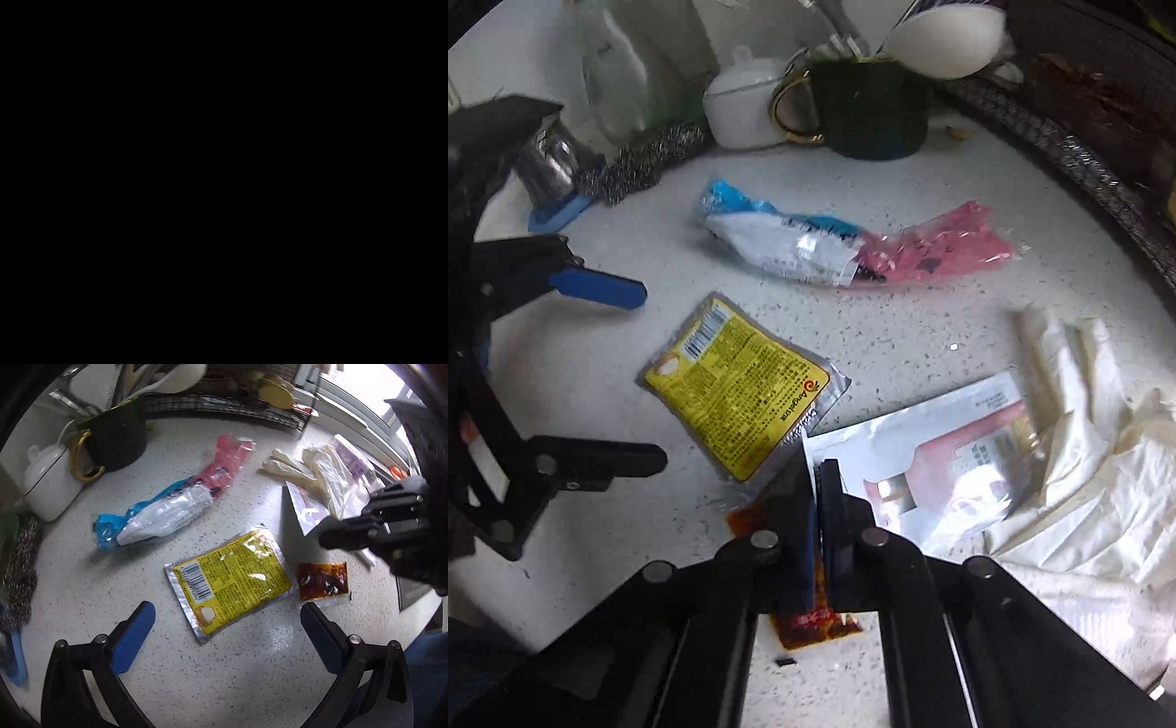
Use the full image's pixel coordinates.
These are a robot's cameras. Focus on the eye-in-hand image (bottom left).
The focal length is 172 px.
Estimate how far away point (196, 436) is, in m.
0.218
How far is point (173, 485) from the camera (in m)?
0.153
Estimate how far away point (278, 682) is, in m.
0.121
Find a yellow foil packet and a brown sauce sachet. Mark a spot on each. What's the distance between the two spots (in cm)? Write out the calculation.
Yellow foil packet: pixel (229, 580), depth: about 14.5 cm
Brown sauce sachet: pixel (322, 584), depth: about 15.8 cm
Offset across the image: about 9.8 cm
Depth offset = 15.8 - 14.5 = 1.3 cm
Straight-line distance = sqrt(offset across the image^2 + depth offset^2) = sqrt(9.8^2 + 1.3^2) = 9.9 cm
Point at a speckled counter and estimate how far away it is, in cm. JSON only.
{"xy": [196, 672], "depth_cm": 11.6}
